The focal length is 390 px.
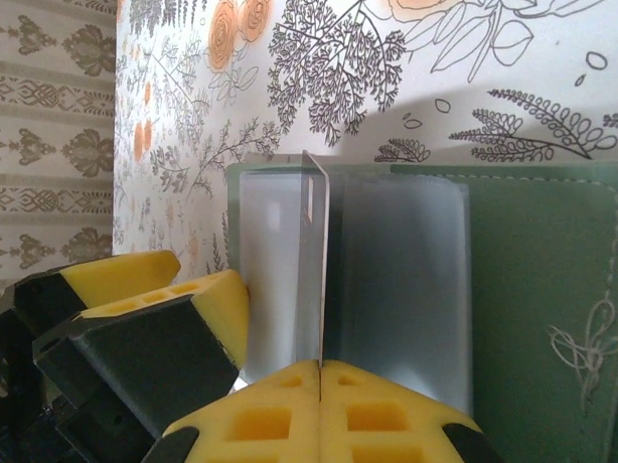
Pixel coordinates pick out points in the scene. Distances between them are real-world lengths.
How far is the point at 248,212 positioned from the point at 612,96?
126 millimetres

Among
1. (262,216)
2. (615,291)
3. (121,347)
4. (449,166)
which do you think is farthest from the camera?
(262,216)

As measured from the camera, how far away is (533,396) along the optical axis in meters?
0.080

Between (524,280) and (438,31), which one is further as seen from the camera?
(438,31)

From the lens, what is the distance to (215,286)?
14.9 centimetres

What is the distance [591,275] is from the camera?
7.1cm

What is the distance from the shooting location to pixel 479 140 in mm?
93

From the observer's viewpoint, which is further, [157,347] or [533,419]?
[157,347]

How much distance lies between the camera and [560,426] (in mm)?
77

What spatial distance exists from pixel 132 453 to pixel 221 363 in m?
0.039

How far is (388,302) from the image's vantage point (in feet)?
0.328

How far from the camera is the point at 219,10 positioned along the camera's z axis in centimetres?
22.2

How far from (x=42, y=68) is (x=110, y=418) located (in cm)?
55.5

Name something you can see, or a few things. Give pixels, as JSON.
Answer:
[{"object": "pinched card", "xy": [320, 261]}]

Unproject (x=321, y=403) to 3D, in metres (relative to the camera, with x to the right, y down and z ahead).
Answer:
(0.002, 0.031, 0.070)

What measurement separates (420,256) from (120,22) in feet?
1.723

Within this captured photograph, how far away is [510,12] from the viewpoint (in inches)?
3.40

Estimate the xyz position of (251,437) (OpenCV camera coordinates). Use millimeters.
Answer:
(-11, 37, 71)
